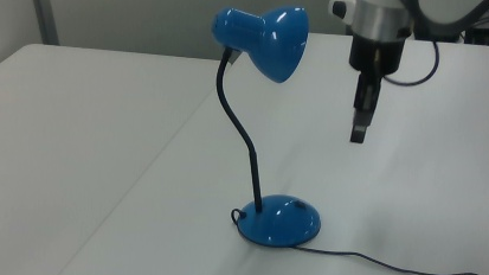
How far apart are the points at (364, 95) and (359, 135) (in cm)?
7.8
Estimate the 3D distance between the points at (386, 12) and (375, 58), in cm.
7.0
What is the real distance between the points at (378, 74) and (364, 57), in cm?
3.2
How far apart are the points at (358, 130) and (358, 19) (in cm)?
18.2
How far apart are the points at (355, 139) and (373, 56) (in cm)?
15.0
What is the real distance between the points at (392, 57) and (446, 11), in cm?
17.0
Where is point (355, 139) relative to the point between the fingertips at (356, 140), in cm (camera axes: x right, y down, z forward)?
-0.5, 0.0, -1.7
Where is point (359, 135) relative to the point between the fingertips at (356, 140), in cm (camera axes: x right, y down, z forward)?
0.0, -0.5, -2.2
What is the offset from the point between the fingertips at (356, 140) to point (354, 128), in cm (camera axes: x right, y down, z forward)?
-0.7, -1.6, -1.9
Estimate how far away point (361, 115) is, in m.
1.071
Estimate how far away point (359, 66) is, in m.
1.046
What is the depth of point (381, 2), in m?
0.977
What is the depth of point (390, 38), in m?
1.003
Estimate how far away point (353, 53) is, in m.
1.049
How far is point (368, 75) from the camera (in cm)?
104.5
